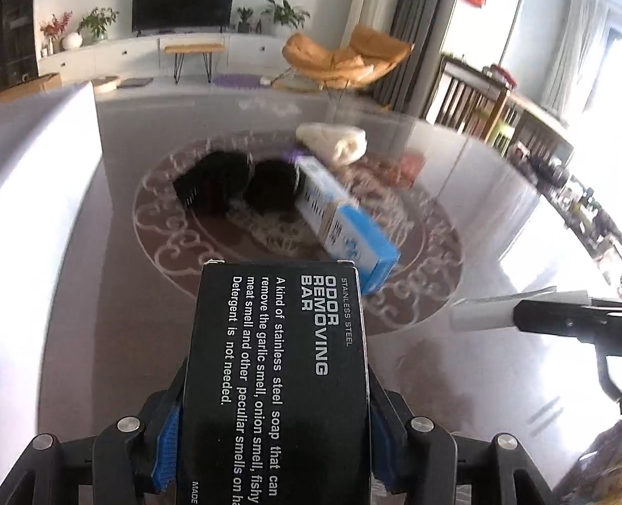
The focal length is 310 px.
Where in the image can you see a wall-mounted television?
(182, 4)

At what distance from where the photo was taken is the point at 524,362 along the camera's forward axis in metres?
0.241

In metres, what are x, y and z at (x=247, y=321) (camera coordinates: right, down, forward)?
(-0.021, 0.023, 0.101)

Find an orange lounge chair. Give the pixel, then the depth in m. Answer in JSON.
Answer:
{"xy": [343, 62], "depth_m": 1.633}

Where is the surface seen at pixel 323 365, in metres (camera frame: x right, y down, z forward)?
(0.005, 0.036, 0.094)

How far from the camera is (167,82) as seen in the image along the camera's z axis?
1.971 meters

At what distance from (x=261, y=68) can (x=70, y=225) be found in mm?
2626

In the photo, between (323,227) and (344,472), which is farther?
(323,227)

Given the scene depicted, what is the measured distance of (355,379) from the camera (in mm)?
92

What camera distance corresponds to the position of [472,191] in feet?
1.525

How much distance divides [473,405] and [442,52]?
8.646ft

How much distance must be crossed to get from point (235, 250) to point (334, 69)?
1780 millimetres

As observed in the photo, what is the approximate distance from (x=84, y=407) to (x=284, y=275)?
15.7cm

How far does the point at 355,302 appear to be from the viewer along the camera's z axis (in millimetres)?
110

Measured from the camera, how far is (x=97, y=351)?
0.164 meters

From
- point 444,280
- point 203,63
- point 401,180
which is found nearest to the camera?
point 444,280

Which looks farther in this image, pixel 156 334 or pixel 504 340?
pixel 504 340

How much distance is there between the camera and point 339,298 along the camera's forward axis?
0.110 m

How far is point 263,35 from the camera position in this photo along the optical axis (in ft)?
6.998
